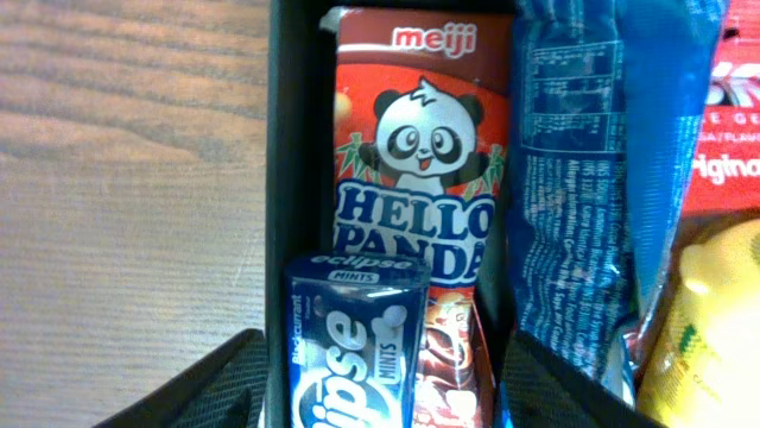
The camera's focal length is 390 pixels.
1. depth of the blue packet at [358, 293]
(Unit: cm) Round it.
About 10 cm.
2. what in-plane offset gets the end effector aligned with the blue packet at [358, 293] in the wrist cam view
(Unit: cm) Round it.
Left by 1 cm, up by 1 cm.
